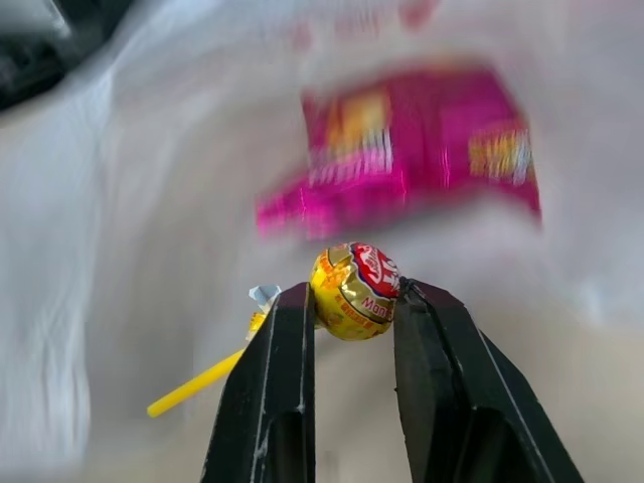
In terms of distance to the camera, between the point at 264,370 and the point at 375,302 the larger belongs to the point at 375,302.
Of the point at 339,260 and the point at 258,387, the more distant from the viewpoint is the point at 339,260.
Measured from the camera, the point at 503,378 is 0.06 m away.
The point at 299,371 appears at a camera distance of 0.07 m.
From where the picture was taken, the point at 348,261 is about 0.10 m away.
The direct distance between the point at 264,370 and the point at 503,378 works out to 0.04 m.
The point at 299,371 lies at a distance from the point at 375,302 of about 0.03 m.
